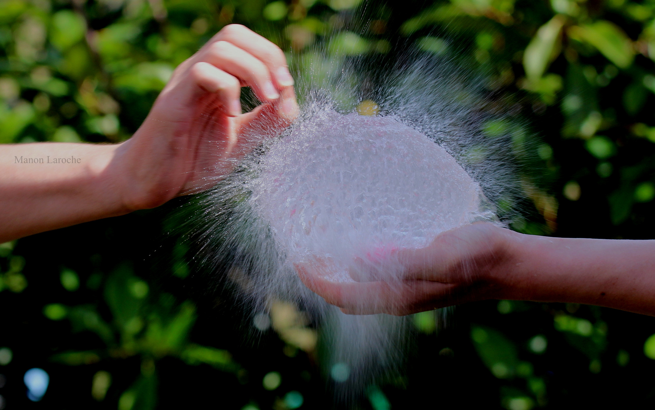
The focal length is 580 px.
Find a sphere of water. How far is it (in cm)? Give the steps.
Pixel: (359, 189)
Endpoints: (253, 191), (479, 189)
Apparent size = √((479 − 253)² + (191 − 189)²) = 226 px
Physical size ≈ 17.0 cm
Depth = focal length × physical size / apparent size = 580 × 17.0 / 226 = 43.6 cm
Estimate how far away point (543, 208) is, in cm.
57.7
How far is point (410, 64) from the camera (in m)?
0.561
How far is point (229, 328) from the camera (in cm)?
57.0
